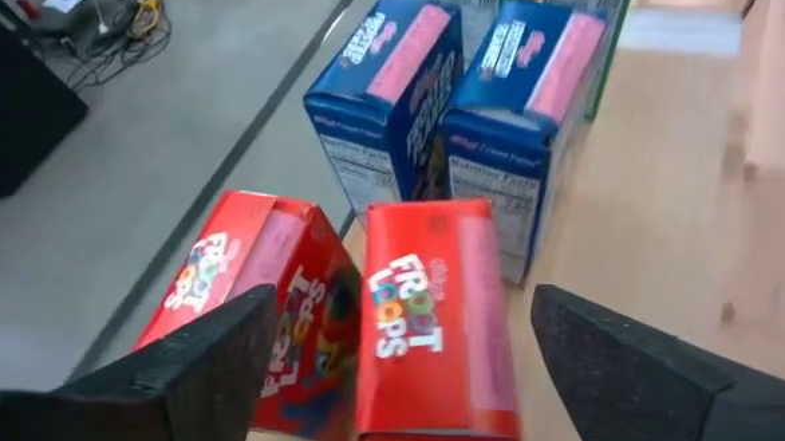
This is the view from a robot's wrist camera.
The sideways and vertical offset from the gripper's axis to the green box located at 611,2 is 11 centimeters right and 9 centimeters up.
The straight-line distance between the gripper tips and the red cereal box located at 436,378 is 2 centimeters.
Along the tool axis, the green box located at 611,2 sits beyond the tool tip by 15 centimeters.
To point right at the blue cereal box located at 377,99, I need to shift 1 centimeter left and 4 centimeters up.
The along-axis distance from the fingertips to the blue cereal box located at 377,99 works out to 8 centimeters.
